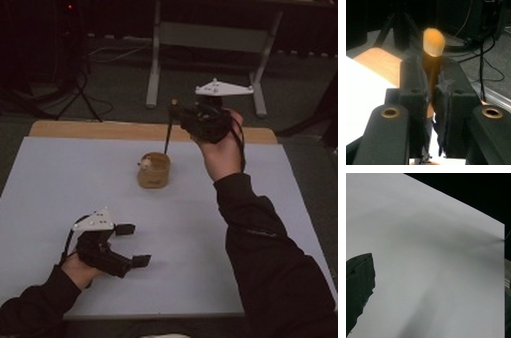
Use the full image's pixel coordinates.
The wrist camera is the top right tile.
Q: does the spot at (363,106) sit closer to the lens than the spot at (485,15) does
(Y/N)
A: Y
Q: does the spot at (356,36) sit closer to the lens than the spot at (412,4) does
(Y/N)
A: Y
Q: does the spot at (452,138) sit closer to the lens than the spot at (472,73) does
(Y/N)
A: Y
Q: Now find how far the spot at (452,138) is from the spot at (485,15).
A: roughly 1.66 meters
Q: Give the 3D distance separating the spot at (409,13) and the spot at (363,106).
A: roughly 1.28 meters
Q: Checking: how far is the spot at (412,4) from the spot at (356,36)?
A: roughly 0.50 meters
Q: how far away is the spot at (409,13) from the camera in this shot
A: Somewhere near 1.62 meters.
